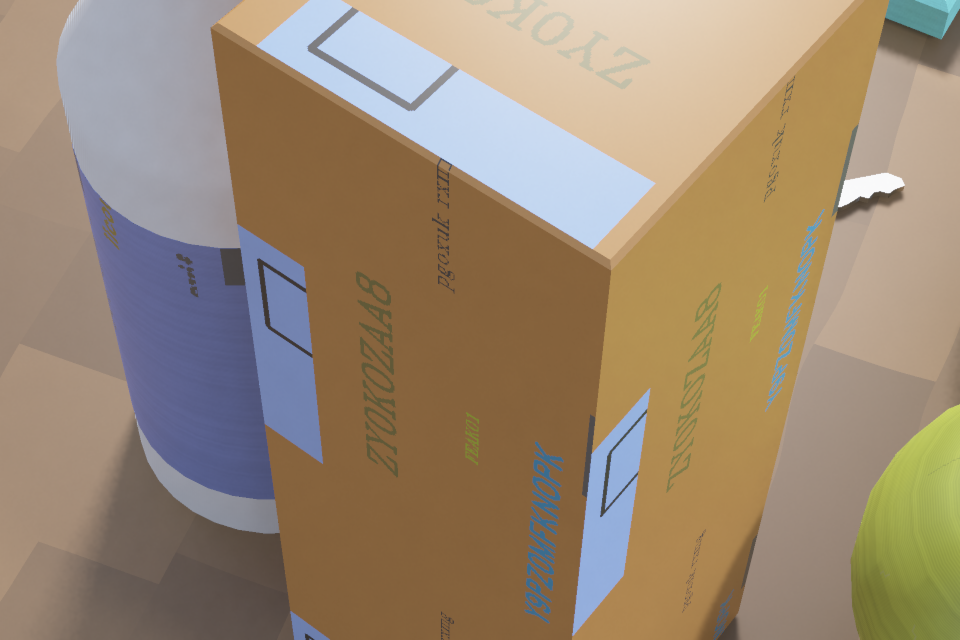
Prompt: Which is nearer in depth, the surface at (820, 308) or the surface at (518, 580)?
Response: surface at (518, 580)

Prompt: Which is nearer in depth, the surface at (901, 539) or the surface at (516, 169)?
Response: surface at (516, 169)

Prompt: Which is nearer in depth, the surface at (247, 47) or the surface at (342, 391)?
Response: surface at (247, 47)

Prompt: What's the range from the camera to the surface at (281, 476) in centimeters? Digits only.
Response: 36.7

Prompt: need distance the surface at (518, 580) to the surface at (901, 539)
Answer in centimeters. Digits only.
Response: 9.4

